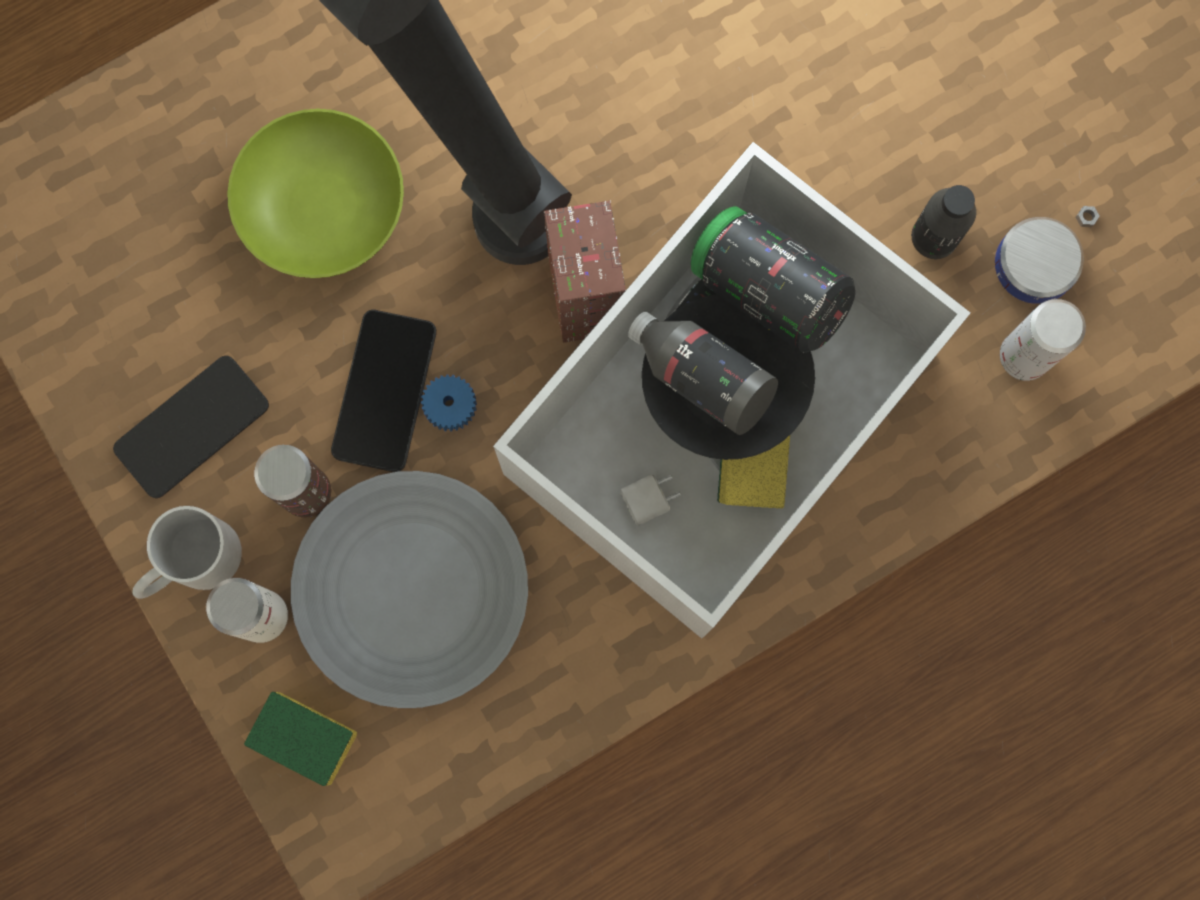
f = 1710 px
the plate located at (409, 589) / the can located at (246, 610) distance - 0.19 m.
camera-to-pixel (305, 515) distance - 1.71 m.
point-to-point distance pixel (334, 624)–the bottle located at (944, 222) - 0.72 m.
range to the bottle located at (944, 222) - 1.68 m.
the plate located at (409, 589) depth from viewpoint - 1.71 m.
the can located at (246, 610) range from camera - 1.58 m.
